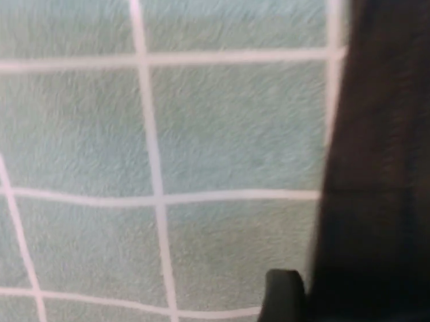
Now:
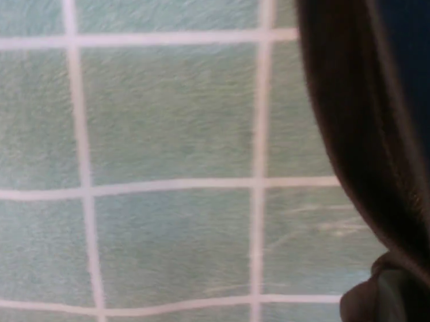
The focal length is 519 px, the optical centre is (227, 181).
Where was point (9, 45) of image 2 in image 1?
[83, 63]
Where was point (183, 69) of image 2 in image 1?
[253, 84]
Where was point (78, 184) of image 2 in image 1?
[150, 192]
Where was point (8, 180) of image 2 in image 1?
[84, 188]
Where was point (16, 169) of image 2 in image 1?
[90, 178]
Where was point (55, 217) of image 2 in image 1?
[127, 222]
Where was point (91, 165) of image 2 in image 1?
[161, 176]
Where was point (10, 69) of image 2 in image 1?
[84, 86]
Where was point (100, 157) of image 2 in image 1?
[170, 168]
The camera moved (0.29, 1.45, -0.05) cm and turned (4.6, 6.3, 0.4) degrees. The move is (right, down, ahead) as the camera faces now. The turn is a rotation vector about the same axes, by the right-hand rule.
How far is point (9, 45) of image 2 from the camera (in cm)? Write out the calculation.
In image 1: (83, 63)
Lens distortion: small
With the camera's turn undone = (83, 63) rotated by (-4.6, -6.3, -0.4) degrees = (21, 104)
Shift in y = 104 - 45 = 59 px
Pixels from centre = 104 - 181 = -77 px
Depth = (focal length * move down - pixels from centre * move ahead) / shift = (519 * 1.45 - (-77) * (-0.05)) / 59 = (752.55 - 3.85) / 59 = 748.7 / 59 = 12.7 cm
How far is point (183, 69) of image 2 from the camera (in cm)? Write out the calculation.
In image 1: (253, 84)
Lens distortion: small
With the camera's turn undone = (253, 84) rotated by (-4.6, -6.3, -0.4) degrees = (195, 127)
Shift in y = 127 - 69 = 58 px
Pixels from centre = 127 - 181 = -54 px
Depth = (focal length * move down - pixels from centre * move ahead) / shift = (519 * 1.45 - (-54) * (-0.05)) / 58 = (752.55 - 2.7) / 58 = 749.85 / 58 = 12.9 cm
